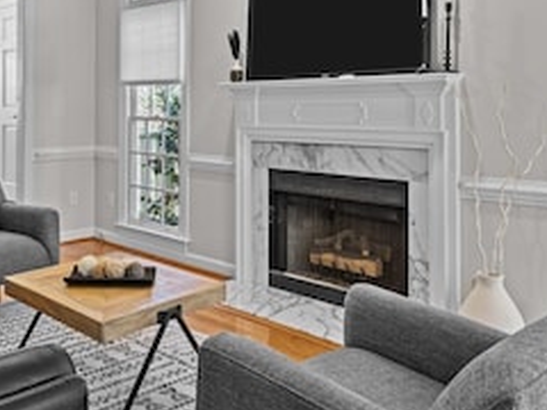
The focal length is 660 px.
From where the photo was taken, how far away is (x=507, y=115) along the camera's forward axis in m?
3.44

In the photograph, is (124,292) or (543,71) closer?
(124,292)

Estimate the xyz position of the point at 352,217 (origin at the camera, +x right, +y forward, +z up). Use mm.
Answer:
(432, 4136, -53)

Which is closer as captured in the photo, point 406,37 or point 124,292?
point 124,292

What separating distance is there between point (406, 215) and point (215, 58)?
1.75 metres

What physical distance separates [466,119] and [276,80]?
1130 millimetres

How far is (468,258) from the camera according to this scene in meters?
3.65

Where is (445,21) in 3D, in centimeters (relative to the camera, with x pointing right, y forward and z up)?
(86, 353, 96)

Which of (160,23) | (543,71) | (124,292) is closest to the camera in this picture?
(124,292)

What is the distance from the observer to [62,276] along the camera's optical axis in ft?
9.32

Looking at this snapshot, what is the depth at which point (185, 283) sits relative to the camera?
282 cm

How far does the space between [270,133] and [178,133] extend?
1.05 meters

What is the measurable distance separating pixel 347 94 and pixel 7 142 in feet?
11.8

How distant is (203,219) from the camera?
16.1ft

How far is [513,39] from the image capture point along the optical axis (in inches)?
133

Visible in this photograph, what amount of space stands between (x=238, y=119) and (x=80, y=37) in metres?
2.03

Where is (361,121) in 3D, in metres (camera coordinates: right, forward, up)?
(0.47, 3.83, 0.48)

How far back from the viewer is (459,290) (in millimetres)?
3674

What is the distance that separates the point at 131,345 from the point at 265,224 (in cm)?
136

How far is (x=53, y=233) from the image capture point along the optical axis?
376 centimetres

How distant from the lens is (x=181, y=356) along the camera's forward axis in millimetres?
3258

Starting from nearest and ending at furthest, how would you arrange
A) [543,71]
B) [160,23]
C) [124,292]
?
[124,292] → [543,71] → [160,23]

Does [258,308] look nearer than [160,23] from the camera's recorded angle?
Yes
